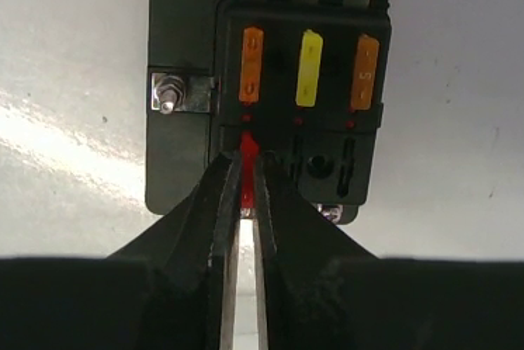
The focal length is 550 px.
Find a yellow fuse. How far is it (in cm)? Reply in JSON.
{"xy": [311, 52], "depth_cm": 15.0}
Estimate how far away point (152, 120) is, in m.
0.17
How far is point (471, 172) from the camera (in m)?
0.19
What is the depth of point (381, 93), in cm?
15.7
